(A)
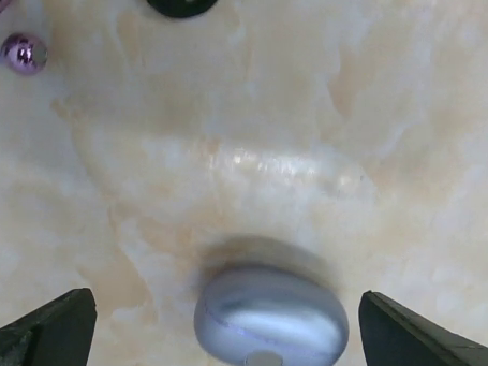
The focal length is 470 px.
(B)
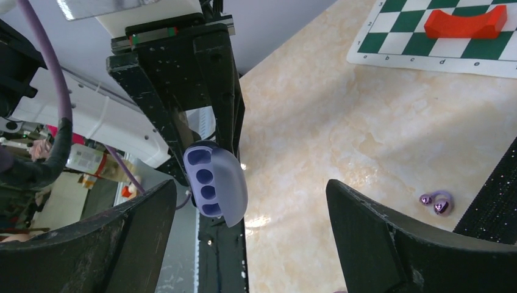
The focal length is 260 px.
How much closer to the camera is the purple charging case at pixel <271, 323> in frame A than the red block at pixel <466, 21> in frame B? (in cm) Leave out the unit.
14.3

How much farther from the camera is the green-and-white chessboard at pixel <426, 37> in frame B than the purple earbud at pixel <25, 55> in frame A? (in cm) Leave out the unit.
21.7

